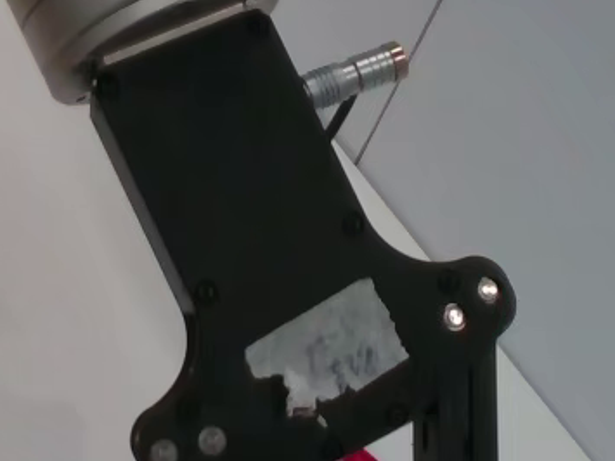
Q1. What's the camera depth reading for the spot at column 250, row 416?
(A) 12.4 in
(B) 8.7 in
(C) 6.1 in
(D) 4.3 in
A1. (B)

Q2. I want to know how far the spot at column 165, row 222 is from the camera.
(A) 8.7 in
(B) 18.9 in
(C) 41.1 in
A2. (A)

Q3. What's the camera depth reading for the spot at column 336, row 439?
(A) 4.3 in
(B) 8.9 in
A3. (B)

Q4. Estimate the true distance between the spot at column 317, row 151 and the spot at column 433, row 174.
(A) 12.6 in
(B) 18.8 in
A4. (B)

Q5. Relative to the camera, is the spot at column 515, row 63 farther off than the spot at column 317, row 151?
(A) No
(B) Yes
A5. (B)

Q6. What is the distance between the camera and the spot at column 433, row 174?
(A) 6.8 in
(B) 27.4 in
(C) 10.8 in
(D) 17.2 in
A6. (B)

